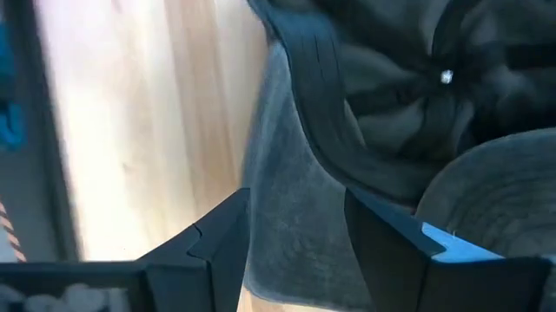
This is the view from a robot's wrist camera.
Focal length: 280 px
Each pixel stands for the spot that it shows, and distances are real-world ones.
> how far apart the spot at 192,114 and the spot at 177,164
Approximately 3.0 centimeters.
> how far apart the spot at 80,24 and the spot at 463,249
Approximately 20.0 centimeters.
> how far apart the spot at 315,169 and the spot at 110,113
Approximately 12.0 centimeters.
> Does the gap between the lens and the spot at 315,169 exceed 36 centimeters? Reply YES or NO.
NO.
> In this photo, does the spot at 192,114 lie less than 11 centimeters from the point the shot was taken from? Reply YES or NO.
NO.
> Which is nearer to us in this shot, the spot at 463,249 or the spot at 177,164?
The spot at 463,249.
